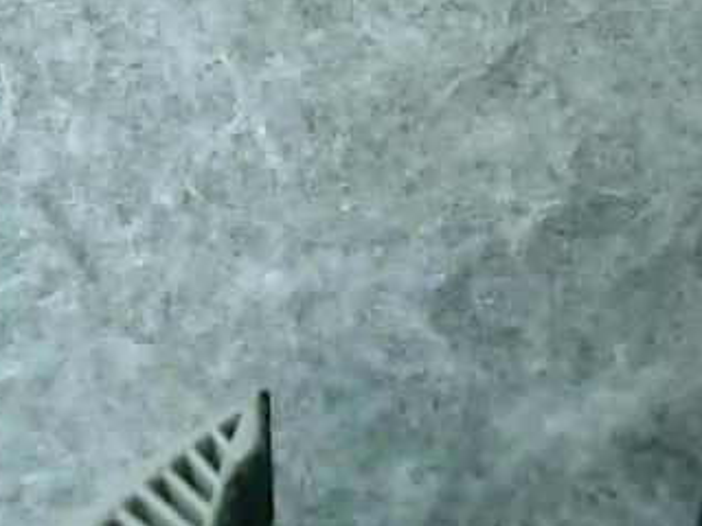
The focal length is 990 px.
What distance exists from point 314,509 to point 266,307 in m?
0.03

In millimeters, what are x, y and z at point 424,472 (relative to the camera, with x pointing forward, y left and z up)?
(154, -12, -33)

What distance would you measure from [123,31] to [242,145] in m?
0.03

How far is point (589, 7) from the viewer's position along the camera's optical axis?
180 mm

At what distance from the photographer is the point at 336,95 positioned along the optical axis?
0.18 meters

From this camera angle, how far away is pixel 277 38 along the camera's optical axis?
0.595 feet

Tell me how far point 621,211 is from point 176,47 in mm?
84

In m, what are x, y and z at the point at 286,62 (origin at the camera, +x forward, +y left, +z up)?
(0.180, 0.012, 0.036)

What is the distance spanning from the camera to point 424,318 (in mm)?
162

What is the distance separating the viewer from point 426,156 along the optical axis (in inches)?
6.77

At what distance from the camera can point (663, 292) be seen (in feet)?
0.53

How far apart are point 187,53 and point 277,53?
16 mm

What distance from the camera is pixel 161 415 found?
0.16 meters

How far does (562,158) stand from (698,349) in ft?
0.13

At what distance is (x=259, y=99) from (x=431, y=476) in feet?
0.24

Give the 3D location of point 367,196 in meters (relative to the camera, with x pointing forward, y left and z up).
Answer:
(0.170, -0.003, 0.011)

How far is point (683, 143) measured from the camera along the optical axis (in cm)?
17.1

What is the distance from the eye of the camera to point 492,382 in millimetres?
158
